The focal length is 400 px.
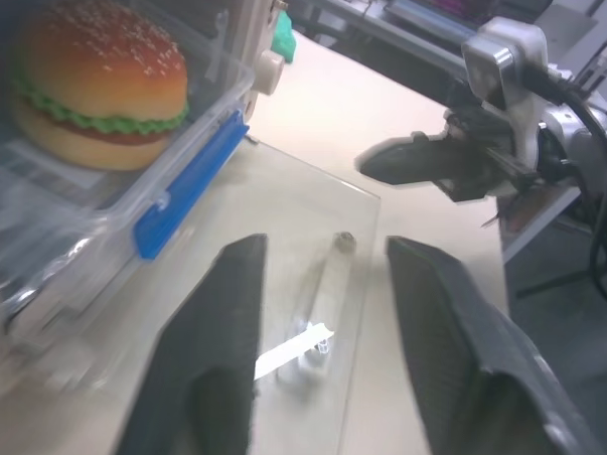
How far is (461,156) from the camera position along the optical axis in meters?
0.29

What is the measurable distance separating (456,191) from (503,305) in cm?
13.2

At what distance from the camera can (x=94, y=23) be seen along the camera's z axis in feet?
0.63

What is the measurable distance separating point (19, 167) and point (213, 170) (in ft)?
0.35

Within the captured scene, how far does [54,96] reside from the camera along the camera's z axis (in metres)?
0.18

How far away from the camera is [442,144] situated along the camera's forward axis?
0.29 m

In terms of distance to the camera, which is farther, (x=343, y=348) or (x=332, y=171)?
(x=332, y=171)

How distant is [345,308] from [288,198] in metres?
0.12

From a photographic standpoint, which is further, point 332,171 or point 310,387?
point 332,171

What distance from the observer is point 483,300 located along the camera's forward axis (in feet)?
0.23

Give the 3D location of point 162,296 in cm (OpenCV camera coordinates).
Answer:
(-9.1, 4.5, 25.6)

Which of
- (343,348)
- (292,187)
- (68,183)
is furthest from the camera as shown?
(292,187)

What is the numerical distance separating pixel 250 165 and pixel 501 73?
22.5 cm

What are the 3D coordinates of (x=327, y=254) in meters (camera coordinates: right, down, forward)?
(0.020, 0.022, 0.329)

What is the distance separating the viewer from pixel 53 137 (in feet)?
0.63

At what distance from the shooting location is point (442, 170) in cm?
29.3

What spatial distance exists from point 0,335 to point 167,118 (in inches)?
5.08

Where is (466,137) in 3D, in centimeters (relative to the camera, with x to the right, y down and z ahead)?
(11.6, -6.4, 28.2)

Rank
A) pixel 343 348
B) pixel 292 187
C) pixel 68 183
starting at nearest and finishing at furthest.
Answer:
pixel 68 183, pixel 343 348, pixel 292 187

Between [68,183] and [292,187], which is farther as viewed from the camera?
[292,187]

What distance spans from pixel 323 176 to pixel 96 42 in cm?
25.0

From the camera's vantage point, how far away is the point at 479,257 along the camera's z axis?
1.315ft

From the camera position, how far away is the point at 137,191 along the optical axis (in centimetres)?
19.3
